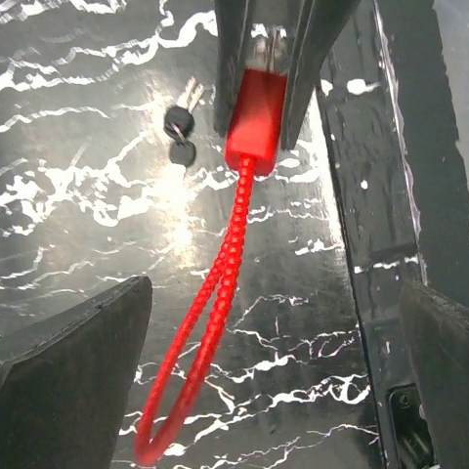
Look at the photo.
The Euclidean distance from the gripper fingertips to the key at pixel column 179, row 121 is twenty-seven centimetres.
